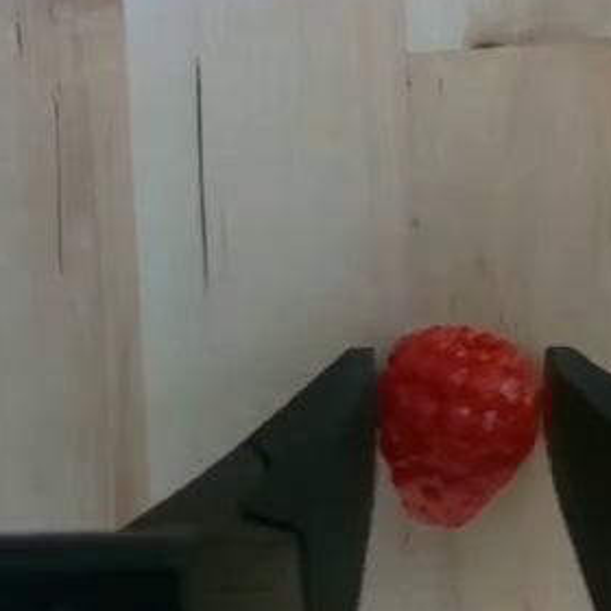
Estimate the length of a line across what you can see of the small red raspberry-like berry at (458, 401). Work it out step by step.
True span ~ 2.8 cm
Edge pixels: (458, 326), (458, 526)
Span in the image = 526 - 326 = 200 px
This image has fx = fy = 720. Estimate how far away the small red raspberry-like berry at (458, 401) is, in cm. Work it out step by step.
Distance from the camera = focal length * true span / span in the image = 720 * 2.8 / 200 = 10.1 cm
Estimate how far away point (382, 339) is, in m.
0.106
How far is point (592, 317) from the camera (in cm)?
10.5
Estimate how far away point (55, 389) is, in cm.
10.6
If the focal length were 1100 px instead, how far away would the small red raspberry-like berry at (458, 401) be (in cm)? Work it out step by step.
Distance from the camera = focal length * true span / span in the image = 1100 * 2.8 / 200 = 15.4 cm
